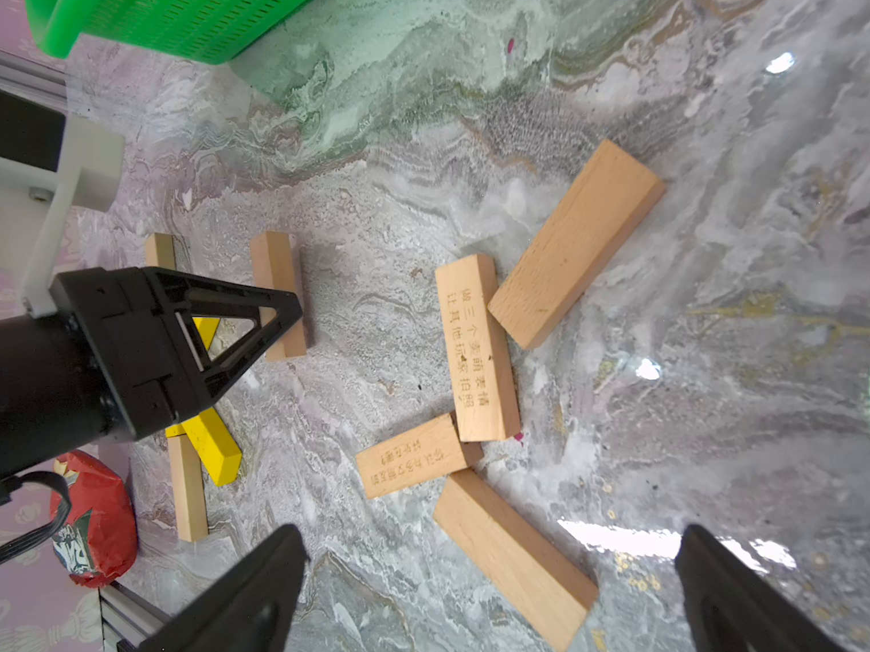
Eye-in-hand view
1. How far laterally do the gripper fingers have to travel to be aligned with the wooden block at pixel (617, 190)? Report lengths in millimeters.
44 millimeters to the right.
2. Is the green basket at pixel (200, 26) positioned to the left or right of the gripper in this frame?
Left.
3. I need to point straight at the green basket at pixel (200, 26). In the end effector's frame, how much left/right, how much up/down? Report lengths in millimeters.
183 millimeters to the left and 139 millimeters up.
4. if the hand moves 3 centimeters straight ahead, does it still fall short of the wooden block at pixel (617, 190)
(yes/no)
Yes.
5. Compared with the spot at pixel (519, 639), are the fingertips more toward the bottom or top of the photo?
Top.
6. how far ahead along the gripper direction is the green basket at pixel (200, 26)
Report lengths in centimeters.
23.4 centimeters.
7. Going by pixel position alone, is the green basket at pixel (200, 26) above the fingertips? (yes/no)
Yes.
